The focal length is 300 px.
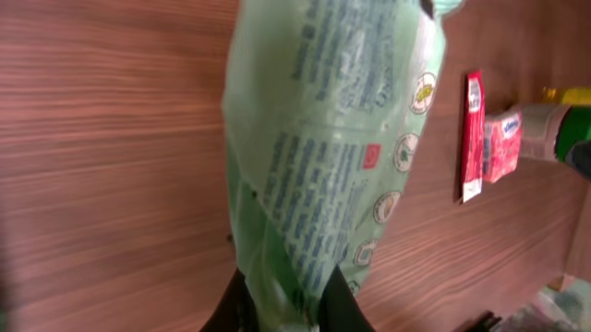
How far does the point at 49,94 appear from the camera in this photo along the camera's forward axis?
133 millimetres

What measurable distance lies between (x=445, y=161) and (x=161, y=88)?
28.4 centimetres

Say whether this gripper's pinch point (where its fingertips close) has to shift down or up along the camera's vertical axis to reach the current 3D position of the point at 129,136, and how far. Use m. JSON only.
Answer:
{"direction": "up", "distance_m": 0.049}

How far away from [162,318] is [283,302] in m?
0.161

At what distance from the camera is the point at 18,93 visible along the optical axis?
5.00 inches

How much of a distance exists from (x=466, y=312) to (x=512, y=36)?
15.23 inches

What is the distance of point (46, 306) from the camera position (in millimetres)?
150

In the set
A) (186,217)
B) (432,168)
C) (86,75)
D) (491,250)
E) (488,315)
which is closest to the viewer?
(86,75)

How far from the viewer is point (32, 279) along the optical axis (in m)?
0.145

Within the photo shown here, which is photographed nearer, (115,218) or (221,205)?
(115,218)

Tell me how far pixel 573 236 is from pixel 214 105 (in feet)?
2.943

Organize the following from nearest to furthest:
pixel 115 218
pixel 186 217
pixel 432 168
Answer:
pixel 115 218 < pixel 186 217 < pixel 432 168

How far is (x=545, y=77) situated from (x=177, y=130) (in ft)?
1.586

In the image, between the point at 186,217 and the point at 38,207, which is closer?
the point at 38,207

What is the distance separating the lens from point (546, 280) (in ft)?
2.164

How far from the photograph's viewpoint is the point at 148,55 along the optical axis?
0.492 feet

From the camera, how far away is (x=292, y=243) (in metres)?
0.063

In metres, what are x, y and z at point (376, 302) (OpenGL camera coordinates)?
(0.082, -0.141, -0.310)

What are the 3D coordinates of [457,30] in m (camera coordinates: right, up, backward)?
(0.151, 0.128, -0.280)

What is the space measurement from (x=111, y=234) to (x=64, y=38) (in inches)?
3.84

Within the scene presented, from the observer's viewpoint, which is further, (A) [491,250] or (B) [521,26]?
(A) [491,250]

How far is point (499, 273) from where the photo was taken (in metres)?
0.489

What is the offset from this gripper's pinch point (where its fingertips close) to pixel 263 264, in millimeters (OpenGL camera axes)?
(-6, 13, 31)

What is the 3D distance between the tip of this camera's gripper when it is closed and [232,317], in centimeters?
4.0

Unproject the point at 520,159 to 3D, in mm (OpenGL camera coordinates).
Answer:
(321, 11, -427)

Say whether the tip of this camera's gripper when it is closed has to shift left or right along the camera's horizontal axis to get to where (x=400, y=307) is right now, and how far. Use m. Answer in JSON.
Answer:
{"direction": "right", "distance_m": 0.119}

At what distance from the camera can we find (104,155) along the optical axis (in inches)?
5.88
